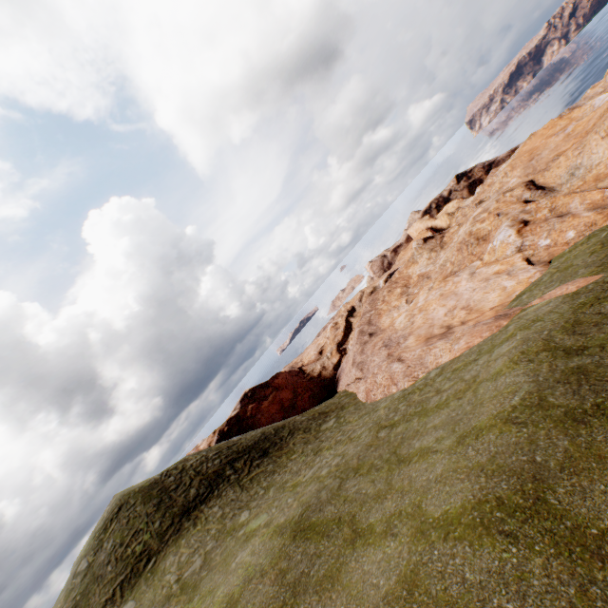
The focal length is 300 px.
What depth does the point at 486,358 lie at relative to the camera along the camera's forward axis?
13.3 meters

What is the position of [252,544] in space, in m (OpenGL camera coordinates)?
(-2.22, -10.35, -13.06)

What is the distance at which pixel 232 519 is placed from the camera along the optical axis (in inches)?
708

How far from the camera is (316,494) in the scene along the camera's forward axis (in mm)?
13094

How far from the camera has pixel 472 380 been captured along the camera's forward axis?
1258cm

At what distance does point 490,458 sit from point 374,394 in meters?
15.9

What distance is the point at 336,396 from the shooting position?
31.5 metres

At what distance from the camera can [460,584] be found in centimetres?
533

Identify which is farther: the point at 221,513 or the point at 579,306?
the point at 221,513

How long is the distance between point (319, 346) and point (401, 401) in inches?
1861

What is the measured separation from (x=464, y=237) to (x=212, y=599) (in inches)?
1252

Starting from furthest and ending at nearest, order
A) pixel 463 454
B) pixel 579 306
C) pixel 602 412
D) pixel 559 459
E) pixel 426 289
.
pixel 426 289 → pixel 579 306 → pixel 463 454 → pixel 602 412 → pixel 559 459

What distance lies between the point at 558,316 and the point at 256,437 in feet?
77.1

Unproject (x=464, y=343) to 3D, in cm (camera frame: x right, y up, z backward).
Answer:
(904, -223, -1717)

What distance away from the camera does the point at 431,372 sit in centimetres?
1811

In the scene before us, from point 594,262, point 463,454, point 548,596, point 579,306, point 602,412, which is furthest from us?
point 594,262

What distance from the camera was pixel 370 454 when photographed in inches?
533

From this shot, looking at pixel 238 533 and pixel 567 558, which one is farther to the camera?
pixel 238 533

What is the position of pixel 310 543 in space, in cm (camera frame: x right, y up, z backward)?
(20, -779, -987)

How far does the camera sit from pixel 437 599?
534cm

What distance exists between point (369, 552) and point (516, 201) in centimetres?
2974

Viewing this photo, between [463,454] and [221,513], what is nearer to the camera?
[463,454]

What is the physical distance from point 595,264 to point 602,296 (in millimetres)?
4031
